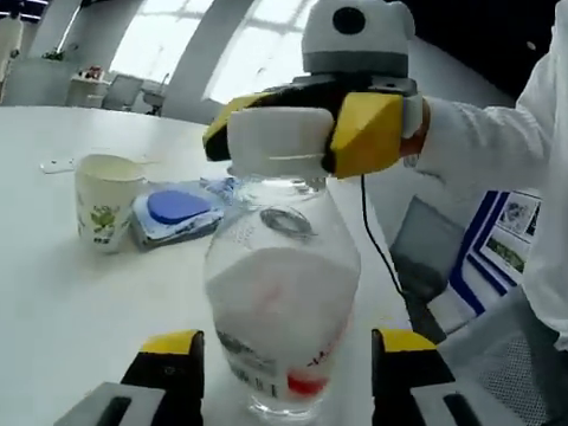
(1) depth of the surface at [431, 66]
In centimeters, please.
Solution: 196.2 centimeters
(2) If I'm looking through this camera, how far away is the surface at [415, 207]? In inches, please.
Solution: 44.9 inches
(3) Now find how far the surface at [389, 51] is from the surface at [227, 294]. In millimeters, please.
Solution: 171 millimeters
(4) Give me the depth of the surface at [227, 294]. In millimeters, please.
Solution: 75 millimeters
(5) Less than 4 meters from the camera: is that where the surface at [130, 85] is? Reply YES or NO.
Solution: YES
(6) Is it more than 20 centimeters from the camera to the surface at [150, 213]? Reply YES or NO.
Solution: YES
